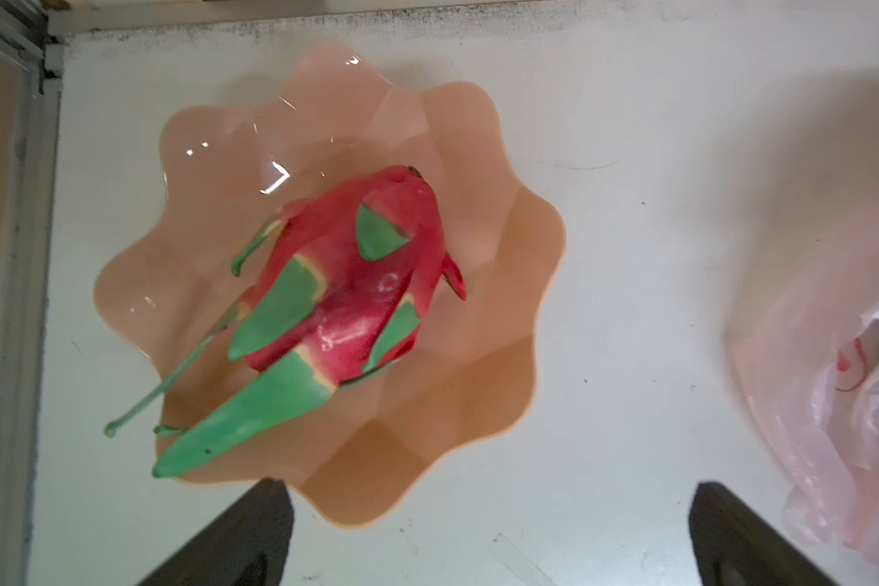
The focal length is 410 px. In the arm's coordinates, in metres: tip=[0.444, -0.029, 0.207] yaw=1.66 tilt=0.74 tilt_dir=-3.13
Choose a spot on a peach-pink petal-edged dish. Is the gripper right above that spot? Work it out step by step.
Peach-pink petal-edged dish: pixel (479, 173)
Going straight down, the gripper lands at: (469, 443)
Error right in the image ≈ 0.005 m
Error up in the image ≈ 0.154 m
Image right, in the arm's axes = (cos(yaw), sin(yaw)) = (cos(1.66), sin(1.66)) = (-0.089, 0.996)
Image up, in the arm's axes = (-sin(yaw), cos(yaw)) = (-0.996, -0.089)
Move = error right × image right + error up × image up = 0.005 × (-0.089, 0.996) + 0.154 × (-0.996, -0.089) = (-0.154, -0.009) m
New position = tip + move = (0.444, -0.029) + (-0.154, -0.009) = (0.290, -0.038) m
Length of the move = √((-0.154)² + (-0.009)²) = 0.154 m
Lined up (within 0.02 m)? 0.154 ≥ 0.02, so no
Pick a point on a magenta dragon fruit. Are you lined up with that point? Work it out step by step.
Magenta dragon fruit: pixel (350, 287)
Going straight down, the gripper lands at: (469, 443)
Error right in the image ≈ -0.058 m
Error up in the image ≈ 0.070 m
Image right, in the arm's axes = (cos(yaw), sin(yaw)) = (cos(1.66), sin(1.66)) = (-0.089, 0.996)
Image up, in the arm's axes = (-sin(yaw), cos(yaw)) = (-0.996, -0.089)
Move = error right × image right + error up × image up = -0.058 × (-0.089, 0.996) + 0.070 × (-0.996, -0.089) = (-0.065, -0.064) m
New position = tip + move = (0.444, -0.029) + (-0.065, -0.064) = (0.379, -0.093) m
Length of the move = √((-0.065)² + (-0.064)²) = 0.091 m
Lined up (within 0.02 m)? 0.091 ≥ 0.02, so no
